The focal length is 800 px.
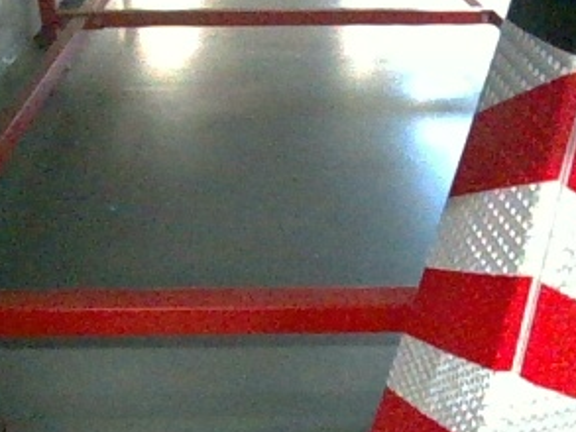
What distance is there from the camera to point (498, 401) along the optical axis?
20.96 inches

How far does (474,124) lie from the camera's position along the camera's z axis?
57.3cm

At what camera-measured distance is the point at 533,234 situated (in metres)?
0.497

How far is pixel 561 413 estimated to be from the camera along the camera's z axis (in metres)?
0.537
